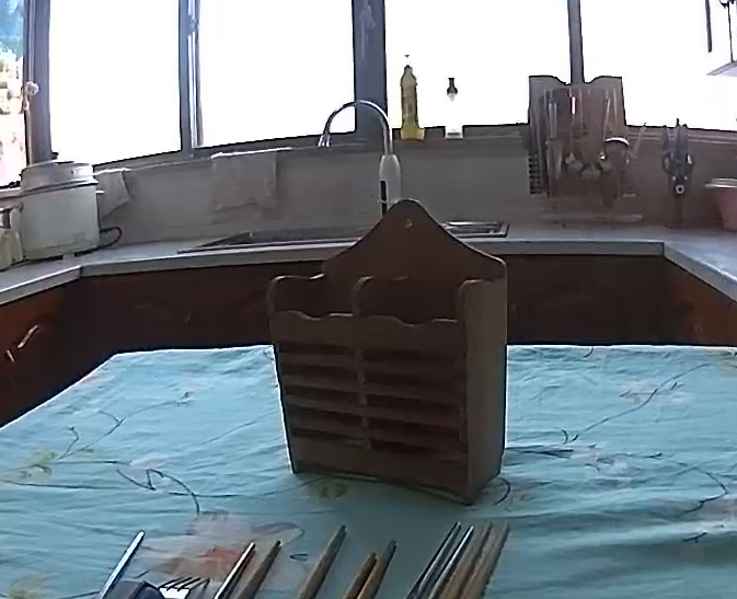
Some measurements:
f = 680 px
### What is the depth value of the brown wooden utensil holder at [390, 369], in m? No need to be exact.
Roughly 0.4 m

### What's the camera's distance to the surface at [283, 238], in m? No need to be exact.
Roughly 1.9 m

### Would you say the surface at [542, 217] or the surface at [244, 264] is farther from the camera?
The surface at [542, 217]

### Quick one: the surface at [519, 30] or the surface at [115, 266], which is farther out from the camera?
The surface at [519, 30]

